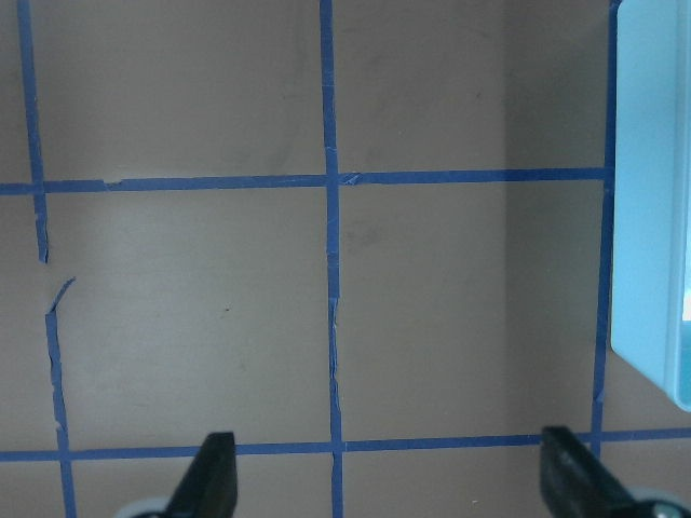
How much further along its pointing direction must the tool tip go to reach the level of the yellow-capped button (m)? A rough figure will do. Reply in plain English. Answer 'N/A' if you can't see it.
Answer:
N/A
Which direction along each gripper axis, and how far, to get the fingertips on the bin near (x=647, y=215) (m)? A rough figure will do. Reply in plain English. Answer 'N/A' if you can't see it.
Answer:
The gripper-frame move from the fingertips to the bin near (x=647, y=215) is 0.22 metres to the right, 0.07 metres up and 0.23 metres forward.
